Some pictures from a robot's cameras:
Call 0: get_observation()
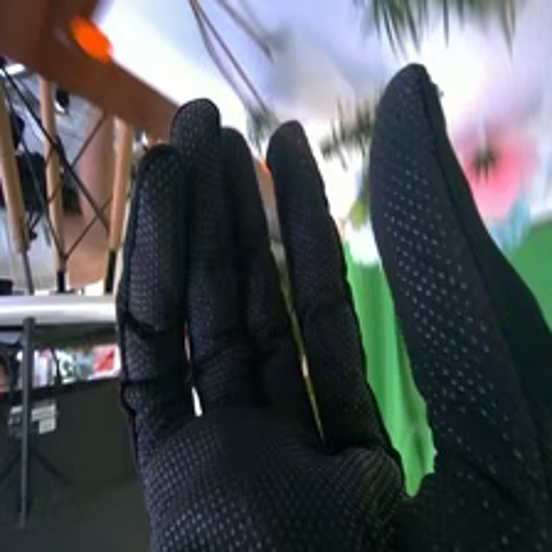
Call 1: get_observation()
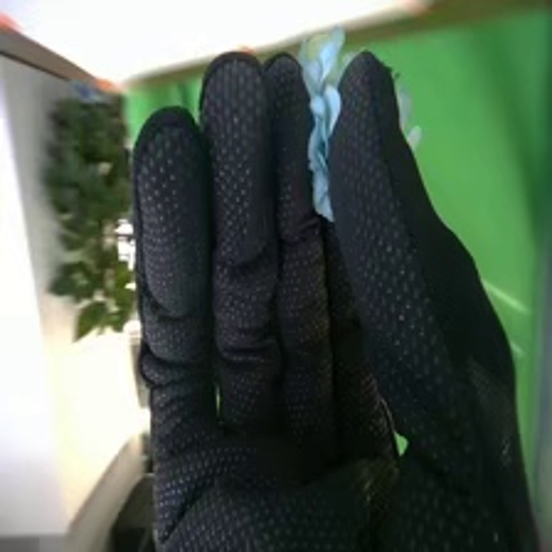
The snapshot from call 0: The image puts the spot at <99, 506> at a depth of 63 centimeters.
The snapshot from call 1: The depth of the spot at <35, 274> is 227 centimeters.
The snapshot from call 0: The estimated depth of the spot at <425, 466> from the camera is 118 centimeters.
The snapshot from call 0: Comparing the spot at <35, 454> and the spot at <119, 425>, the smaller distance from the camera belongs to the spot at <35, 454>.
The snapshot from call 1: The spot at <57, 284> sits 245 centimeters from the camera.
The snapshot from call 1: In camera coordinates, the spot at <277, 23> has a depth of 22 centimeters.
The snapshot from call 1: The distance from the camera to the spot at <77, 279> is 259 centimeters.
